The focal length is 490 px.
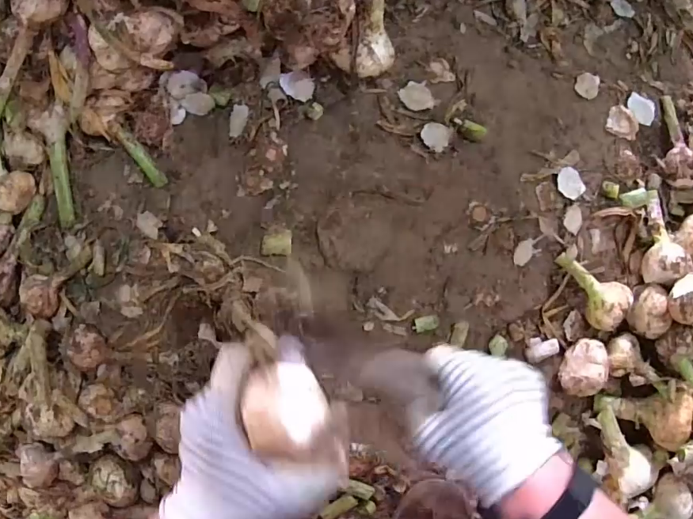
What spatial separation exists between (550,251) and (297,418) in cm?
30.8

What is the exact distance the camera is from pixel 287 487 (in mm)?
225

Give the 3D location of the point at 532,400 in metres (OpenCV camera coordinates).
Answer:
(0.134, 0.095, 0.317)

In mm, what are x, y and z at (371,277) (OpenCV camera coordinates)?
(22, 16, 441)

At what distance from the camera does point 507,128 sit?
0.436m

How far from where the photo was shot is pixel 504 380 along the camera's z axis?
30.0 cm

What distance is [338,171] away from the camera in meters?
0.434

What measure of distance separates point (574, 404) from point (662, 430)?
10.4 cm

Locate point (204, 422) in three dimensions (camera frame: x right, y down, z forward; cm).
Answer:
(-7.3, 8.4, 23.5)

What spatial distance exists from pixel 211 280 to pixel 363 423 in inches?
7.65

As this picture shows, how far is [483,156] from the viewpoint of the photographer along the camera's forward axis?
438mm

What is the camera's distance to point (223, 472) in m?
0.231

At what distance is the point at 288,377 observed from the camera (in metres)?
0.244

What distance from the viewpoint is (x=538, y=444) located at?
304 mm

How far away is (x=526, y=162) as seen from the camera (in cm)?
44.3

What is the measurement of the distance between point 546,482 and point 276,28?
37.5 centimetres
